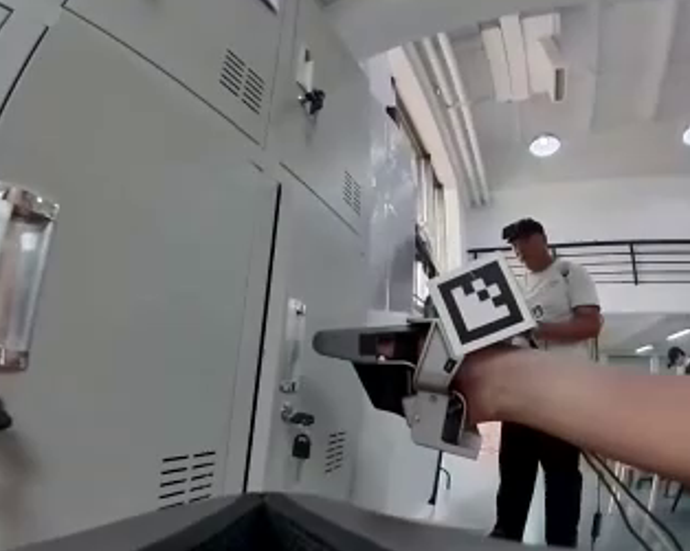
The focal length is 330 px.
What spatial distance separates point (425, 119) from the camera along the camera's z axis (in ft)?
16.907

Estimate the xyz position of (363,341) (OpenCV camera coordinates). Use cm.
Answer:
(1.8, 5.9, 29.8)

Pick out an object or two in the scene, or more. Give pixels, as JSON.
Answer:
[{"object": "person", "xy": [535, 418]}]

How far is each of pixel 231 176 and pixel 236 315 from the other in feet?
0.480

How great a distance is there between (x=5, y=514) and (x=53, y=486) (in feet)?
0.121

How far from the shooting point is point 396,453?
23.96 inches

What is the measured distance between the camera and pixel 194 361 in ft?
0.856

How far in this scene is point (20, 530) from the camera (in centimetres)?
10.2

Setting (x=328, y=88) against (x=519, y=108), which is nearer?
(x=328, y=88)

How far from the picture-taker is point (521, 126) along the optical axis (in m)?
5.789

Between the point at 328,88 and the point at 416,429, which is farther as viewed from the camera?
the point at 328,88

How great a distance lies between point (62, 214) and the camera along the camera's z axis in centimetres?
17.1

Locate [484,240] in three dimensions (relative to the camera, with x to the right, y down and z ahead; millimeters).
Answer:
(2849, -756, 6892)

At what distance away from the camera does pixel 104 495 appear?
0.161 m

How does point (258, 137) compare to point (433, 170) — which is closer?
point (258, 137)

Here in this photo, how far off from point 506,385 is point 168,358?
0.936ft

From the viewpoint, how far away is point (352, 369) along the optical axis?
1.807 ft

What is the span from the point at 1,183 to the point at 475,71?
6.052m
